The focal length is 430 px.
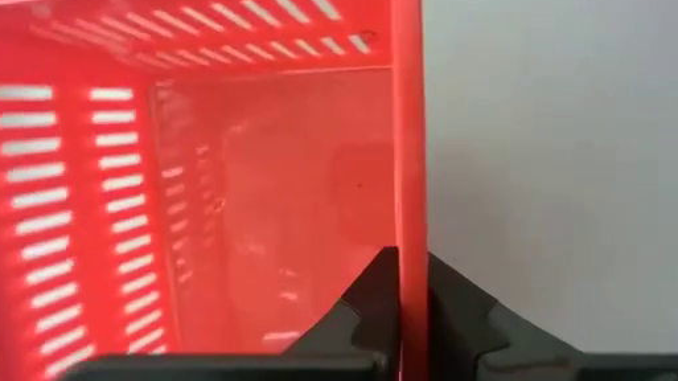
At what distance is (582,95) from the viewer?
0.162 metres

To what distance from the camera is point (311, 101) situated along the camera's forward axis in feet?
0.487

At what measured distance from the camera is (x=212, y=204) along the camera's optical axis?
0.536 ft

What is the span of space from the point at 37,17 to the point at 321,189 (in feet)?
0.296

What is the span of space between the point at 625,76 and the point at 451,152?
0.072m

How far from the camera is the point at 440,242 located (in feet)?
0.587

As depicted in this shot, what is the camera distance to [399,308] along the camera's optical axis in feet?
0.241

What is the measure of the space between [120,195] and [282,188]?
0.177 feet

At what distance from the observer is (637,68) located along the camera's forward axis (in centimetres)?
15.5

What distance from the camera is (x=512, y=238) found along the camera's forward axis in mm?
167

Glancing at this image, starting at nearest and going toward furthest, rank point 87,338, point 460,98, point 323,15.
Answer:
point 323,15 → point 87,338 → point 460,98

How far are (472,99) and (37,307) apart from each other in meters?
0.167

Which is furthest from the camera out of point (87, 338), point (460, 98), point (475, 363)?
point (460, 98)

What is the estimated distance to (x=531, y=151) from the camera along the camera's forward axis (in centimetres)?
16.7

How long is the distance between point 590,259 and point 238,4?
0.484 feet

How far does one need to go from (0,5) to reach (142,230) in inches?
3.17

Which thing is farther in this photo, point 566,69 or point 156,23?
point 566,69

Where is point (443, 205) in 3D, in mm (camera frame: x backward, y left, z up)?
(-180, -44, -6)

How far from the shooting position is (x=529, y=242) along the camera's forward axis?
0.540 ft

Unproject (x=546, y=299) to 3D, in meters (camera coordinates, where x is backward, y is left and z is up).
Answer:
(-0.160, -0.080, -0.042)

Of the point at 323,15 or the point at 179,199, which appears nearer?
the point at 323,15

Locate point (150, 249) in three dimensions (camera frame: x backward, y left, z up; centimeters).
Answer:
(-15.9, 6.8, -2.1)

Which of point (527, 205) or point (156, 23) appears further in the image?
point (527, 205)
